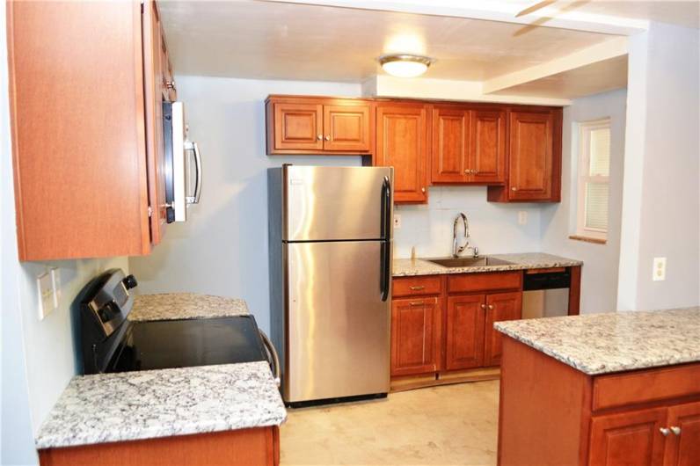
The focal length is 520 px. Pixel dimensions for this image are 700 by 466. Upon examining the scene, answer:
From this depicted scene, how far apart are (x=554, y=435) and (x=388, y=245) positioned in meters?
1.70

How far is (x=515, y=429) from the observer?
2324mm

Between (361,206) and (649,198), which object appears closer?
(649,198)

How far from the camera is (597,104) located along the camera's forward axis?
3910mm

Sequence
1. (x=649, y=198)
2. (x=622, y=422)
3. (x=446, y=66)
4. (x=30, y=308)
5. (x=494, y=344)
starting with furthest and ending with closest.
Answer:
(x=494, y=344) > (x=446, y=66) > (x=649, y=198) > (x=622, y=422) > (x=30, y=308)

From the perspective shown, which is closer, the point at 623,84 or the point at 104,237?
the point at 104,237

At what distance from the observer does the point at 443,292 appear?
12.4 ft

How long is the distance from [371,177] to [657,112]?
5.40 feet

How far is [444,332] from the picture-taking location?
3830 mm

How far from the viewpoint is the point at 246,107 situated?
379cm

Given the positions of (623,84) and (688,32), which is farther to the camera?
(623,84)

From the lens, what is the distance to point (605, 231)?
13.0 feet

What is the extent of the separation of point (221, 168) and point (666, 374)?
2.97 m

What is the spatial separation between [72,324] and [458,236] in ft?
10.7

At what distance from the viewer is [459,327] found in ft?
12.7

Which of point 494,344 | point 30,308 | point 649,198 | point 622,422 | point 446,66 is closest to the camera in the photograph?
point 30,308

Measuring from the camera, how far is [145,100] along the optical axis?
1364 mm

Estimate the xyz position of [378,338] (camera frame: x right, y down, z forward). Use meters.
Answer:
(0.19, 0.72, 3.57)

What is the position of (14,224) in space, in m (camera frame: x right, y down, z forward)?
(-0.80, -0.02, 1.25)

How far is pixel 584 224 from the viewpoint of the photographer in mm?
4215

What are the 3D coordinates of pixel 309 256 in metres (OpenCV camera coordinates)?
(-0.26, 0.15, 3.39)

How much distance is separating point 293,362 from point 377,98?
6.30 ft

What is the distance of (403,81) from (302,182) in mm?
1068
